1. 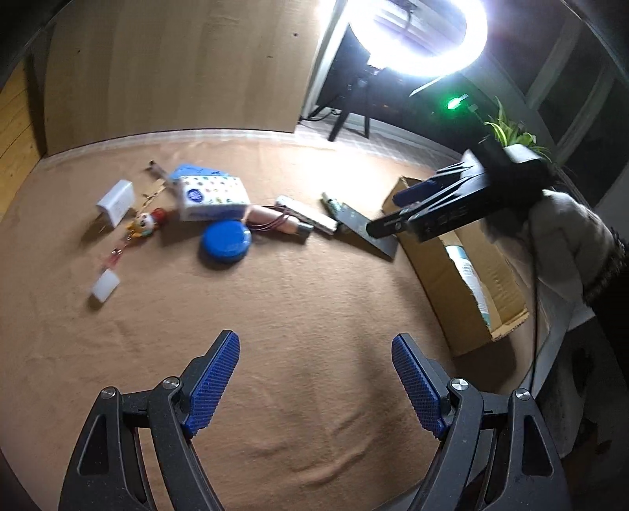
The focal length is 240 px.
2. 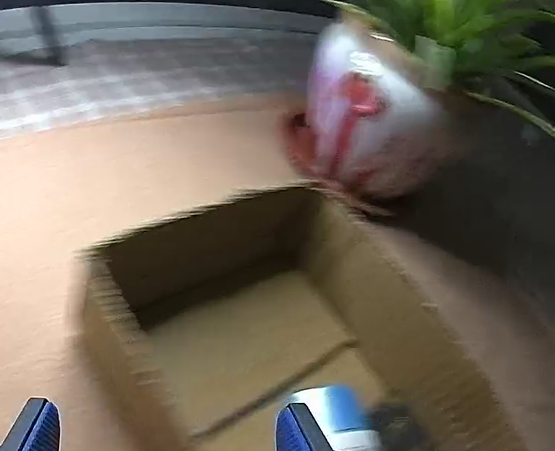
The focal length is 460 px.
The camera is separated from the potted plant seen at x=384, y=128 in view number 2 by 35 cm.
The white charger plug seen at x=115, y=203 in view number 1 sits 19 cm from the camera.
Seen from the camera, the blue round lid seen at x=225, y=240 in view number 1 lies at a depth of 23 cm.
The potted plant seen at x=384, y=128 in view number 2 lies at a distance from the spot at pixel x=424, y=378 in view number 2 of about 18 cm.
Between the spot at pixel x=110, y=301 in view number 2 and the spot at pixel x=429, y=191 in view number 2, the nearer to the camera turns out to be the spot at pixel x=110, y=301 in view number 2.
